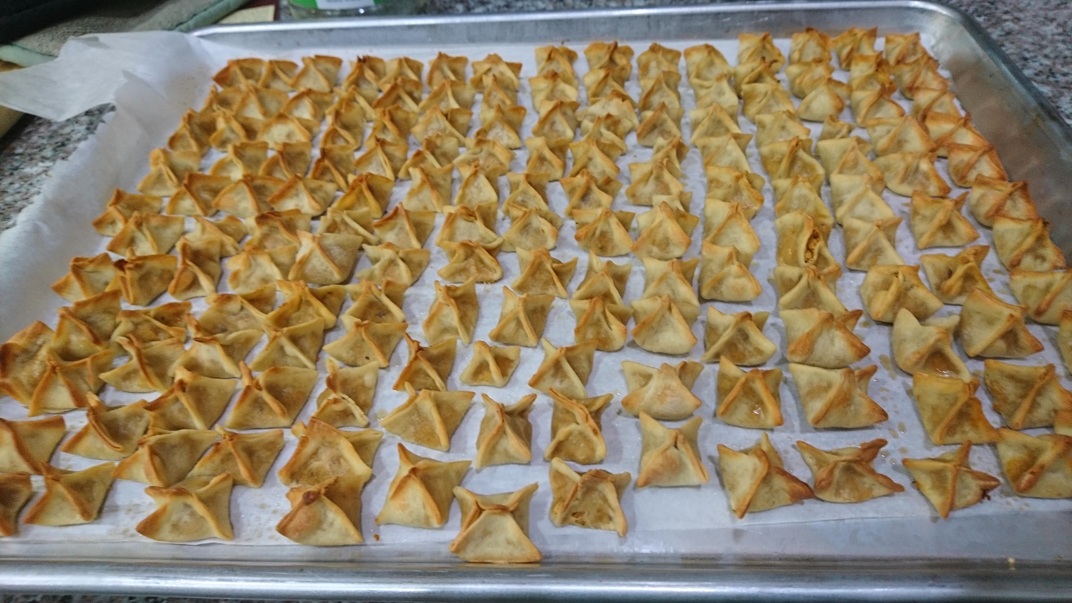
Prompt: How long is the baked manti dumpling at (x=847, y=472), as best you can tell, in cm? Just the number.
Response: 4.3

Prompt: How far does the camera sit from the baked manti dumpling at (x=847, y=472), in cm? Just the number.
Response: 32.5

